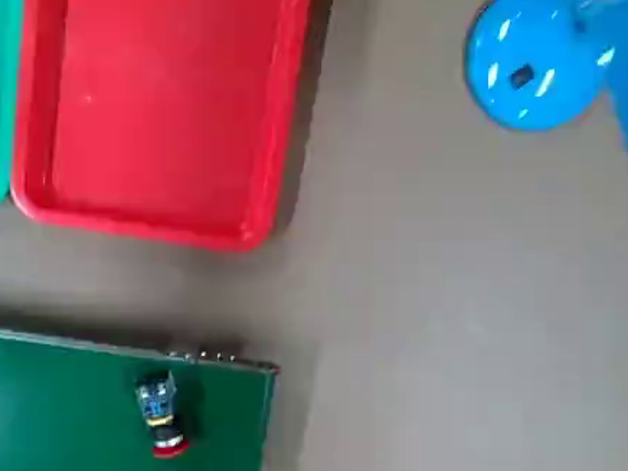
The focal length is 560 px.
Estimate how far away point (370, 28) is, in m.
0.546
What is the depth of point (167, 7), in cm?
54.1
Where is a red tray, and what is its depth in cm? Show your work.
Position in the image: (159, 68)
Endpoints: (20, 86), (292, 108)
Span in the image = √((292 − 20)² + (108 − 86)²) = 273 px
Physical span ≈ 26.1 cm
Distance = focal length × physical span / span in the image = 560 × 26.1 / 273 = 53.5 cm
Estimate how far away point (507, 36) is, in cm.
53.1
